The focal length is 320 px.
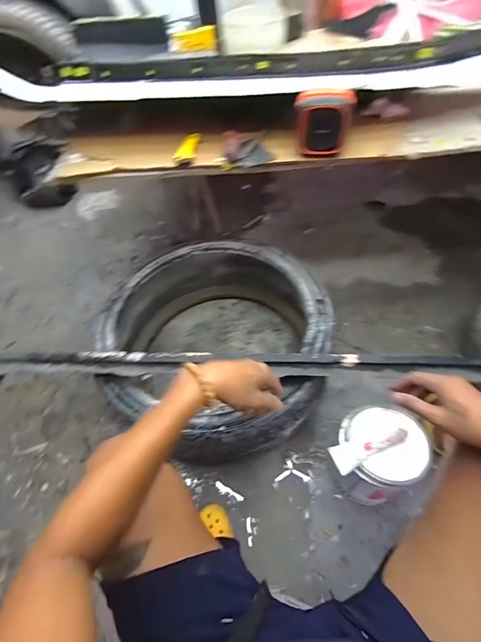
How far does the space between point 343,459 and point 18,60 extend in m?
1.700

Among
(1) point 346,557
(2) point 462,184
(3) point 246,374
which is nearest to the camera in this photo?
(3) point 246,374

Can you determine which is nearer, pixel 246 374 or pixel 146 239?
pixel 246 374

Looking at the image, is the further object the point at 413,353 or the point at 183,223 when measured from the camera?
the point at 183,223

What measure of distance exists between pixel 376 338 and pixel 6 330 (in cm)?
125.4

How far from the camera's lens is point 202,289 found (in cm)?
112.2

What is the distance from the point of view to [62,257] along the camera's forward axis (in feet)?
4.622

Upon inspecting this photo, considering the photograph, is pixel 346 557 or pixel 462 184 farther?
pixel 462 184

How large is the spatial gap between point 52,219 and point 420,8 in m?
1.587

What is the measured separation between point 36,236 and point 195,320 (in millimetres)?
900

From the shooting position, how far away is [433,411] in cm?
41.2

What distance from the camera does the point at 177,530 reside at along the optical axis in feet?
1.537

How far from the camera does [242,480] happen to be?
2.632 feet

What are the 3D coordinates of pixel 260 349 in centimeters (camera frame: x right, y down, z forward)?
(6.4, 9.3, 104.9)

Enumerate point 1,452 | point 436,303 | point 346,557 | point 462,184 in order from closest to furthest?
point 346,557
point 1,452
point 436,303
point 462,184

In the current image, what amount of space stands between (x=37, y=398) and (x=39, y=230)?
0.861 meters

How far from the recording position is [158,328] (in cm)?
109.8

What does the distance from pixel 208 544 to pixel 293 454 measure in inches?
15.52

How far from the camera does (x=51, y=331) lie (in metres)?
1.122

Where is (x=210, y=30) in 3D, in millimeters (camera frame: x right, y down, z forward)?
(-99, -967, 1075)

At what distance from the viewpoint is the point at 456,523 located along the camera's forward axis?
403mm

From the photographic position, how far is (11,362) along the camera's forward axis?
777 mm

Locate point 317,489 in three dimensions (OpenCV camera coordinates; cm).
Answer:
(18.8, 41.2, 78.9)
